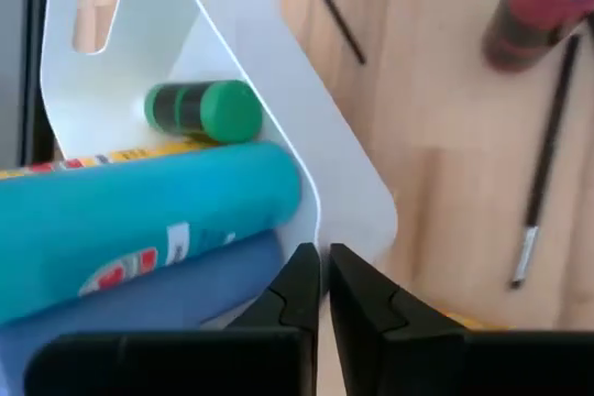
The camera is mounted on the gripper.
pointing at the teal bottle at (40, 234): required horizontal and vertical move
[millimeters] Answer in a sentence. Relative to where the gripper currently aims, the teal bottle at (40, 234) lies 85 mm to the left and 10 mm up.
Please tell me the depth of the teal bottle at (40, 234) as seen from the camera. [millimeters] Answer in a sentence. The distance from the camera to the teal bottle at (40, 234) is 105 mm.
